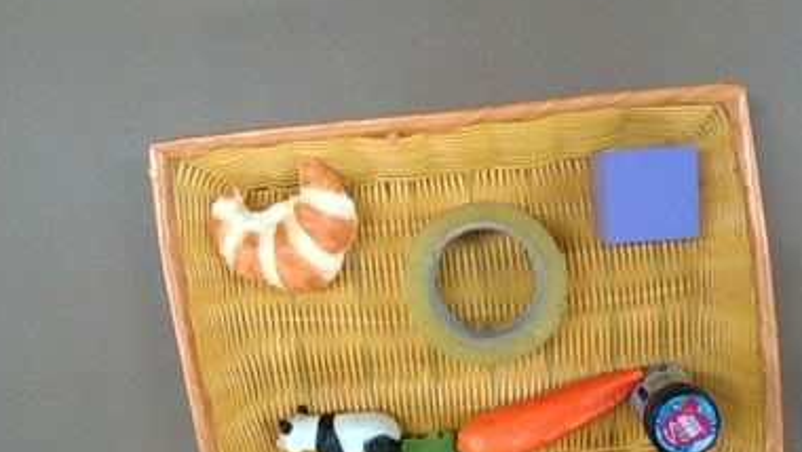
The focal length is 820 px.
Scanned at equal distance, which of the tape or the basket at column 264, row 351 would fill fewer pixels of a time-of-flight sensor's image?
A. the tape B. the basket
A
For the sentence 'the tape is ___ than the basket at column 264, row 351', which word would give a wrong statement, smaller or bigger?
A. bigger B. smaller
A
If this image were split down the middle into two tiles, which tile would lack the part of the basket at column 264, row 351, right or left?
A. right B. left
A
